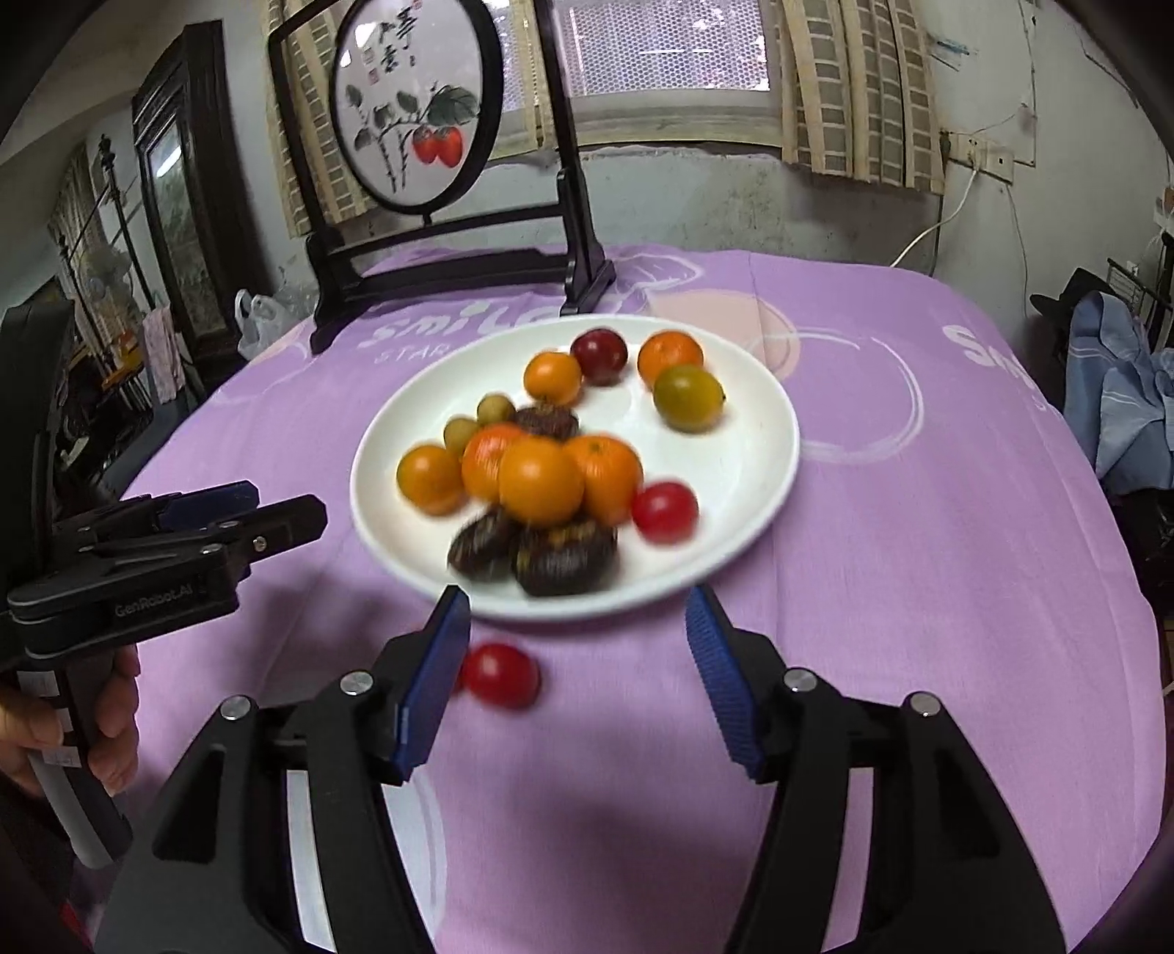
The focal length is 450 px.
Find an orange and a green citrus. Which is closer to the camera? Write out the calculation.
Orange: pixel (541, 481), depth ~ 17.7 cm
Green citrus: pixel (688, 397), depth ~ 24.8 cm
Comparison: 17.7 < 24.8
Closer to the camera: orange
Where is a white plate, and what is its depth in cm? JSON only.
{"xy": [763, 470], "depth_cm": 22.0}
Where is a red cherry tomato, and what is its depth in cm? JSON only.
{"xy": [500, 676], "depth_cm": 15.6}
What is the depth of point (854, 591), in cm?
17.3
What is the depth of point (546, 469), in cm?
17.7
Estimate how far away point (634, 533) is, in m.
0.216
